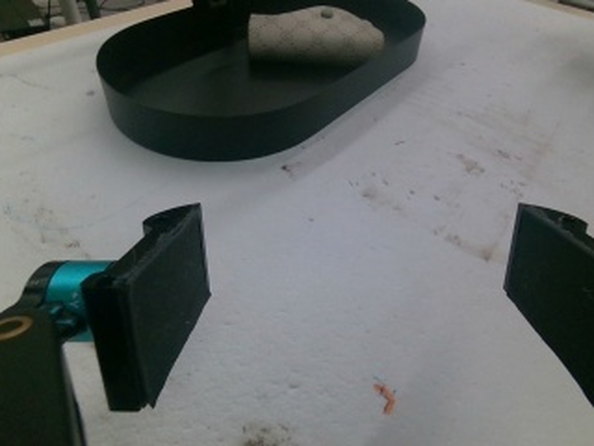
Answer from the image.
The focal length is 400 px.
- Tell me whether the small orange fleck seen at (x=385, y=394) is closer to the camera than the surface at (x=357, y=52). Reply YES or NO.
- YES
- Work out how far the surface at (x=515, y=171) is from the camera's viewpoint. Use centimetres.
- roughly 25.1 centimetres
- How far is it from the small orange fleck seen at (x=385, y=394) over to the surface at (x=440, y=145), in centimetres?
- roughly 18.0 centimetres
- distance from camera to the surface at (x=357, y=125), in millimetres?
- roughly 279 millimetres
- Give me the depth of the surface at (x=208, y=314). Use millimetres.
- roughly 167 millimetres
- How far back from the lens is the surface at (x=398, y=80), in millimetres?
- roughly 336 millimetres
